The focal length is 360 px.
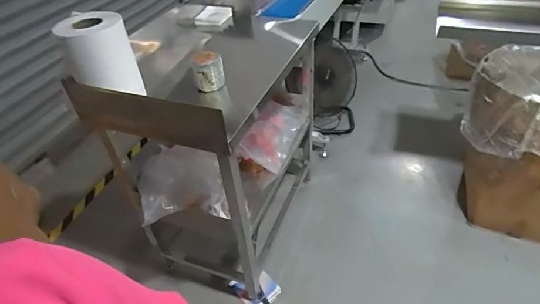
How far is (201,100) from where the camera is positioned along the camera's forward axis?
108.4 centimetres

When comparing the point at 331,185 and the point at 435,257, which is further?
the point at 331,185

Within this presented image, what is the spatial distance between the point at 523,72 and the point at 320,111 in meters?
1.318

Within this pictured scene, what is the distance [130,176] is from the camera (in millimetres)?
1312

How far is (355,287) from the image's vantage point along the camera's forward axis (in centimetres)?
154.3

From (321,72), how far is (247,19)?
799mm

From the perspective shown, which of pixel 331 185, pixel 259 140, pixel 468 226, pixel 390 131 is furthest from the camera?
pixel 390 131

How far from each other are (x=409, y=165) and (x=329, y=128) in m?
0.569

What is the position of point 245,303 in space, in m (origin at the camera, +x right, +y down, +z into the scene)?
(-0.101, 0.632, 1.489)

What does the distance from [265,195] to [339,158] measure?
834mm

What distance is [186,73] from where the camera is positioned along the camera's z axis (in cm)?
102.8

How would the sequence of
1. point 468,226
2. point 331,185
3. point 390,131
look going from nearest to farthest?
point 468,226 → point 331,185 → point 390,131

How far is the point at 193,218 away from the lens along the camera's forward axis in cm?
124.6

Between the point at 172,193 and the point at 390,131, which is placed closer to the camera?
the point at 172,193

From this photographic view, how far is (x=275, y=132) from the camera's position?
155.0 centimetres

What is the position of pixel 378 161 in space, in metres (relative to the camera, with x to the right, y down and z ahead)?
(0.631, 0.056, 2.072)

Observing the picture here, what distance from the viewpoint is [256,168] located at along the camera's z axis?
142.8 cm

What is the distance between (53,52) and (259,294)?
154.0 centimetres

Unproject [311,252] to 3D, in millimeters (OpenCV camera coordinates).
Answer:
(192, 458, 1635)

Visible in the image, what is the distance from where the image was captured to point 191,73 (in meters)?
1.019

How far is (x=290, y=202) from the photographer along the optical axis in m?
1.829

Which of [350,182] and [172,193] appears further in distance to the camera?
[350,182]

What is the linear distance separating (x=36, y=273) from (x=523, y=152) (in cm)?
153.0
